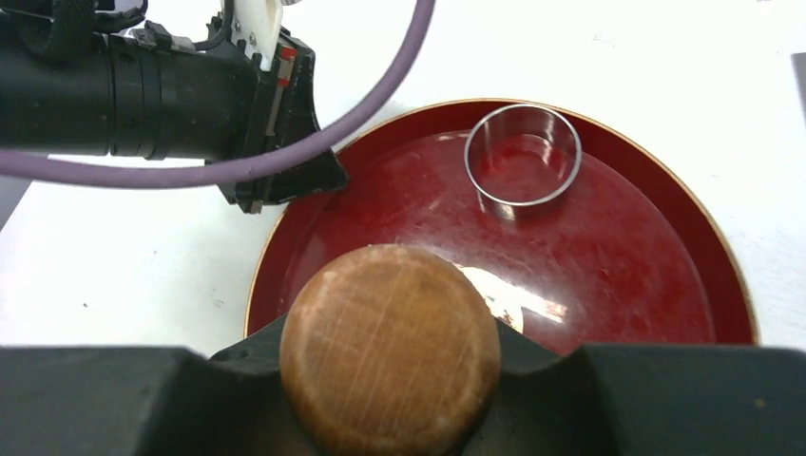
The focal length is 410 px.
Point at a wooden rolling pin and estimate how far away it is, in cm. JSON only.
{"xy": [390, 347], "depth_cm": 6.9}
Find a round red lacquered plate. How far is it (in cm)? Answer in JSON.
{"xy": [608, 271], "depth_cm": 25.5}
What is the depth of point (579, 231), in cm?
26.7
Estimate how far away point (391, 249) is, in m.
0.08
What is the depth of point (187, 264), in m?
0.34
